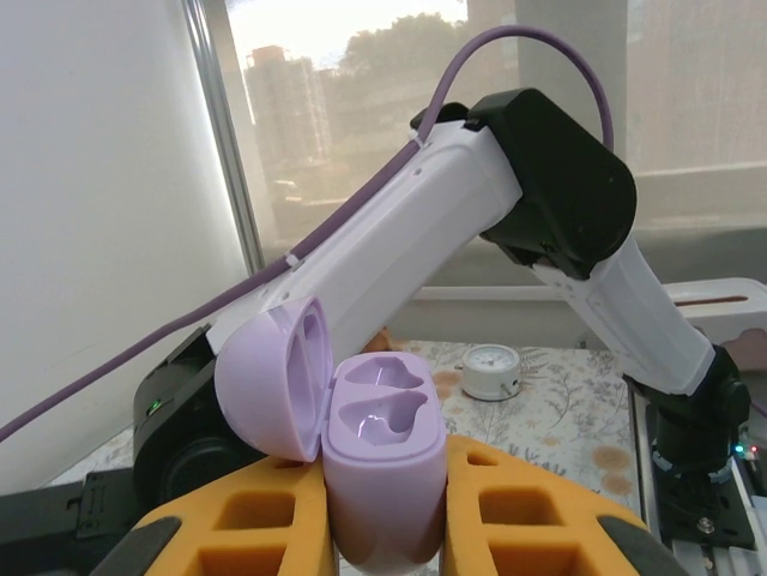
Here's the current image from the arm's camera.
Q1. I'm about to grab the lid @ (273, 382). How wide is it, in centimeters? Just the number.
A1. 2.1

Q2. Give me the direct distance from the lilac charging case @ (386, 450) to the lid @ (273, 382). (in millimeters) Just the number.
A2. 19

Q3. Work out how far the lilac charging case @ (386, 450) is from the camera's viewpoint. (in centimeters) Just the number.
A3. 6.9

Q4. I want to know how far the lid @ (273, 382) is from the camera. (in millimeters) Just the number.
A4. 71

